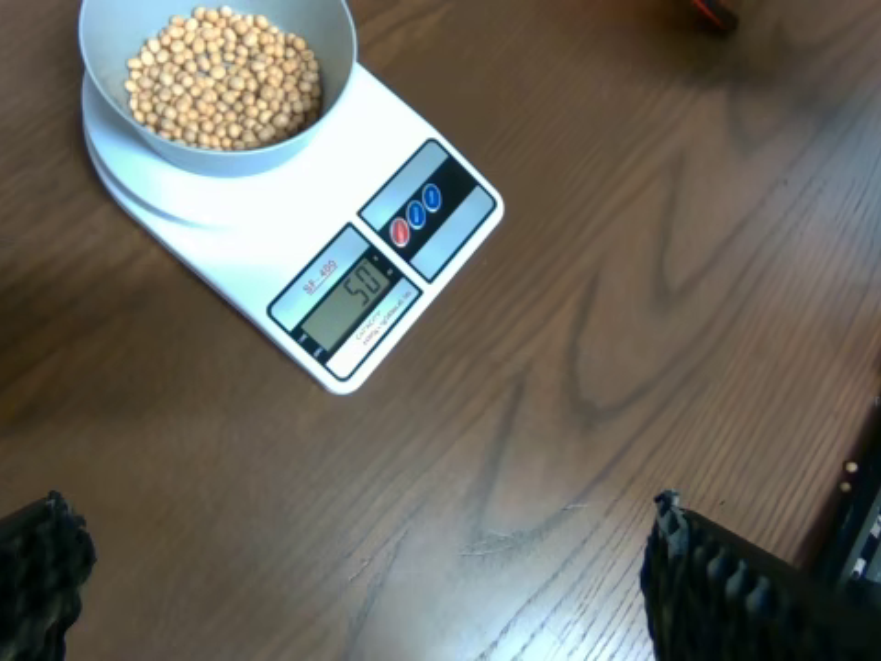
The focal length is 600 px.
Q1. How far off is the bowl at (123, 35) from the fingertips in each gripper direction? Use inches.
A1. left: 4.5, up: 2.9, forward: 9.4

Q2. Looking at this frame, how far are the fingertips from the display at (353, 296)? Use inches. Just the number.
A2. 8.8

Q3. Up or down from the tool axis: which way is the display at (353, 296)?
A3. down

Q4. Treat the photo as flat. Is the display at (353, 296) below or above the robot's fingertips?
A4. above

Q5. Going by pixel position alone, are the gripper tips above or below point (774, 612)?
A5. above

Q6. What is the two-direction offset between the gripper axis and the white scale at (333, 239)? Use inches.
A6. left: 0.8, down: 0.9

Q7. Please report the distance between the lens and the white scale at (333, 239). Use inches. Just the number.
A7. 12.4

